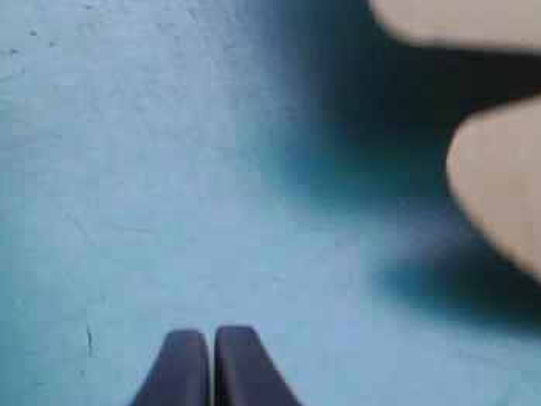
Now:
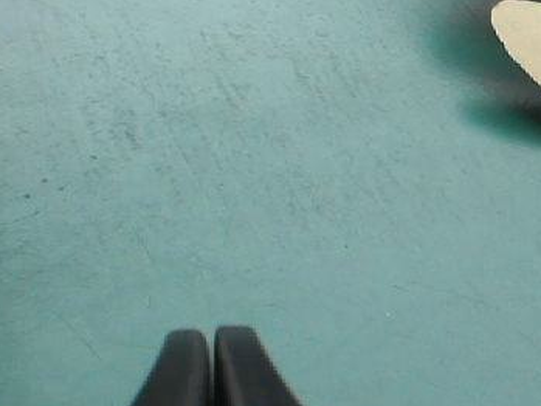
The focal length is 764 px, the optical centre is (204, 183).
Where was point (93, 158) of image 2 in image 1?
[88, 9]
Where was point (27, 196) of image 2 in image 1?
[13, 51]
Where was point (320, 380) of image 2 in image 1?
[325, 273]
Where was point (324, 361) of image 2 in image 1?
[331, 253]
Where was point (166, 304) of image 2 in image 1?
[165, 183]
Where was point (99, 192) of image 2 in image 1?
[94, 51]
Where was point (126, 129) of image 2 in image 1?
out of view
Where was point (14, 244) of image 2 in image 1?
out of view
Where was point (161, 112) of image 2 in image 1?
out of view
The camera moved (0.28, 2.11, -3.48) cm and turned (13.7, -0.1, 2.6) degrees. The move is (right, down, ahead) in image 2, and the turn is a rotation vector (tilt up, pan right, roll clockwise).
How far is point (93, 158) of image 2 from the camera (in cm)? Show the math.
Same point in image 1: (88, 9)
Lens distortion: small
With the camera's turn undone = (88, 9) rotated by (-13.7, 0.1, -2.6) degrees = (89, 200)
Disparity in y = 200 - 158 = 42 px
Pixels from centre = 200 - 183 = 17 px
Depth = (focal length * move down - pixels from centre * move ahead) / disparity = (764 * 2.11 - 17 * (-3.48)) / 42 = (1612.04 - (-59.16)) / 42 = 1671.2 / 42 = 39.8 cm
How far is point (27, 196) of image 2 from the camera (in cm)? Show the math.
Same point in image 1: (13, 51)
Lens distortion: small
With the camera's turn undone = (13, 51) rotated by (-13.7, 0.1, -2.6) degrees = (15, 244)
Disparity in y = 244 - 196 = 48 px
Pixels from centre = 244 - 183 = 61 px
Depth = (focal length * move down - pixels from centre * move ahead) / disparity = (764 * 2.11 - 61 * (-3.48)) / 48 = (1612.04 - (-212.28)) / 48 = 1824.32 / 48 = 38.0 cm
